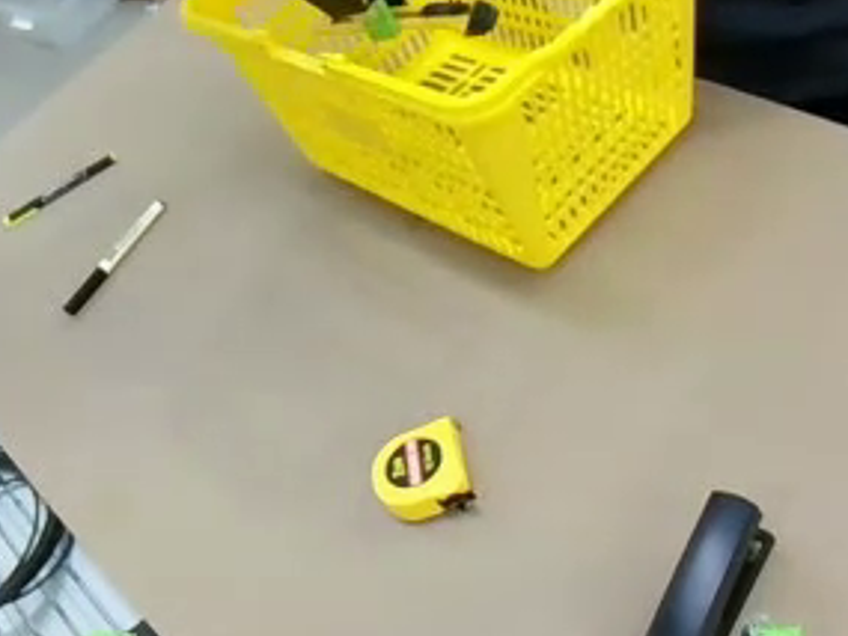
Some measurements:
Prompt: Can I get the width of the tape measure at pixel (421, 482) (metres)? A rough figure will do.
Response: That'd be about 0.06 m.

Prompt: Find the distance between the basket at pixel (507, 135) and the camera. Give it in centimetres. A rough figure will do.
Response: That's 64 cm.

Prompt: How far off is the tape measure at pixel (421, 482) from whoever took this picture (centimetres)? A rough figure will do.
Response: The depth is 66 cm.

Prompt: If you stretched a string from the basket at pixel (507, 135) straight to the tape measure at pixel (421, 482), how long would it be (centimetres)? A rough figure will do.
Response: About 22 cm.

